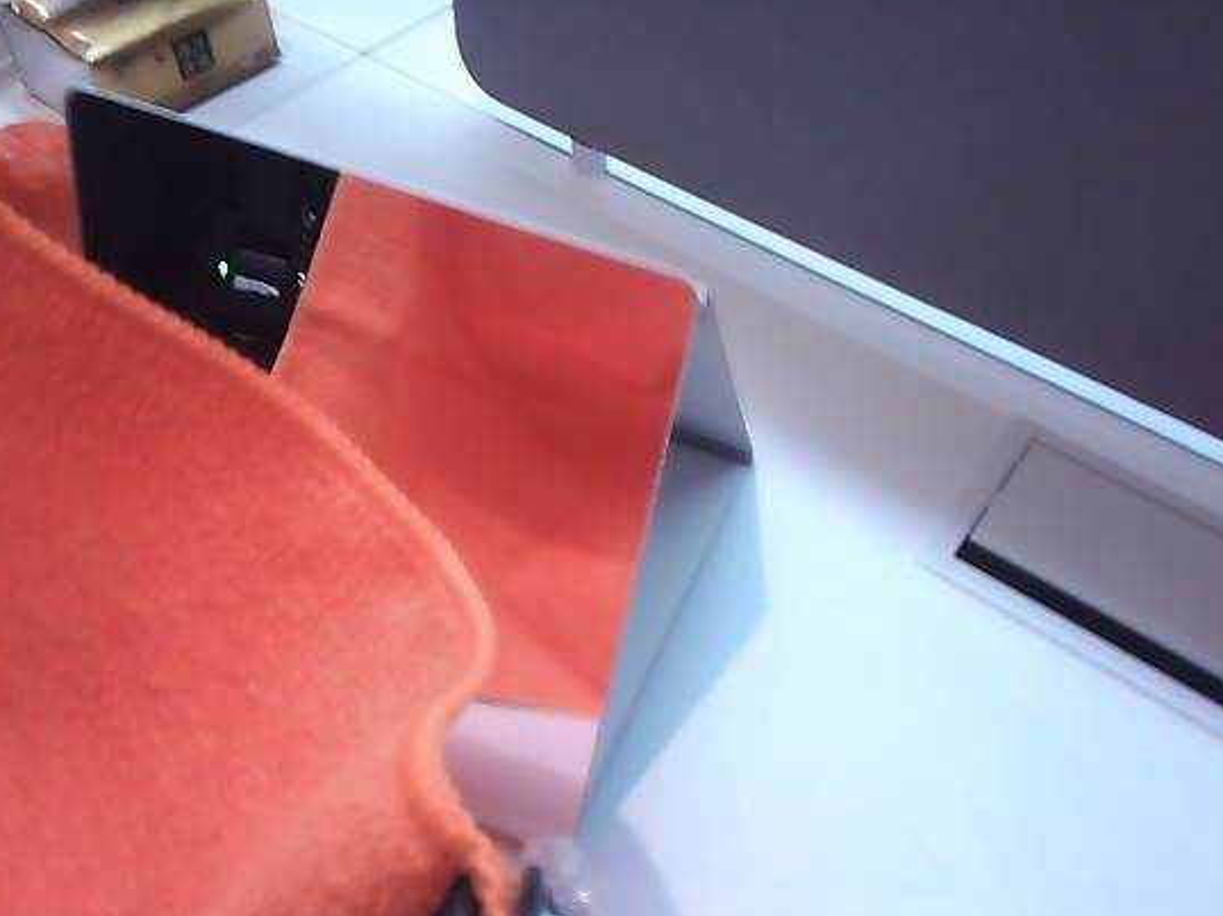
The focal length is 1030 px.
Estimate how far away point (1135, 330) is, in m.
0.493
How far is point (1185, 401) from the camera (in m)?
0.500
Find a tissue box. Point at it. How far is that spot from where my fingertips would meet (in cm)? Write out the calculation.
Where the fingertips would meet: at (507, 887), depth ≈ 9.6 cm
Tissue box: at (169, 44), depth ≈ 64.5 cm
Forward = object depth - fingertip depth = 64.5 - 9.6 = 54.9 cm
Right of the fingertips ≈ -26.1 cm
Down from the fingertips ≈ -31.1 cm
Total distance = sqrt(forward^2 + right^2 + down^2) = sqrt(54.9^2 + (-26.1)^2 + (-31.1)^2) = 68.3 cm
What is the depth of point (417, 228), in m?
0.280
